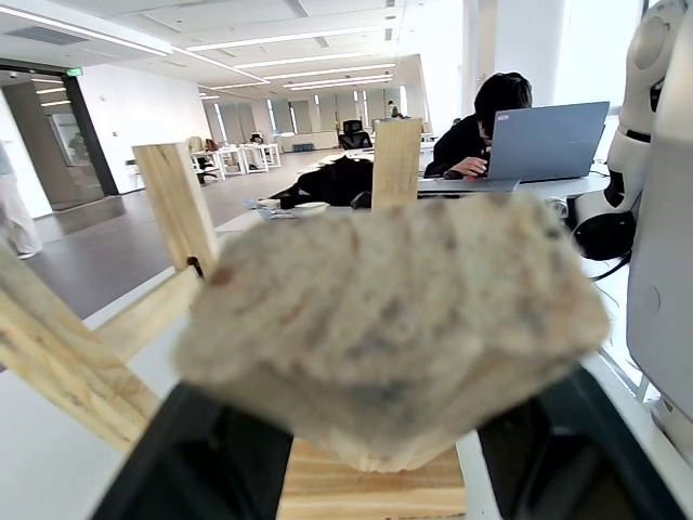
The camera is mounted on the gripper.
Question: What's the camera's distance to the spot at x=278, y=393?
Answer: roughly 2.1 inches

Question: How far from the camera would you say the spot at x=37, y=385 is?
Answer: roughly 6.0 inches

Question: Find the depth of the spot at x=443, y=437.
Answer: roughly 2.7 inches

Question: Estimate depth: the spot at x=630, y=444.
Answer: roughly 1.9 inches

